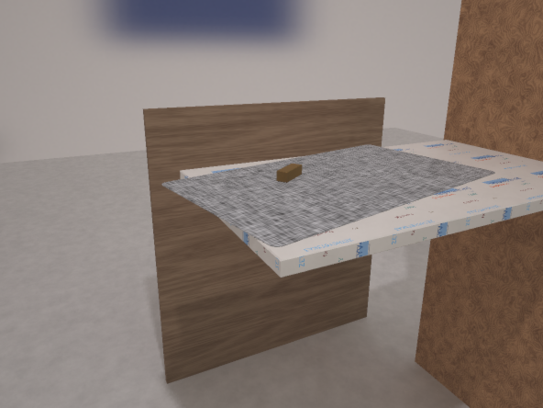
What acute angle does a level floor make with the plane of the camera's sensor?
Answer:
roughly 70 deg
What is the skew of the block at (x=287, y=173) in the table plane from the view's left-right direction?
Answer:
roughly 62 deg
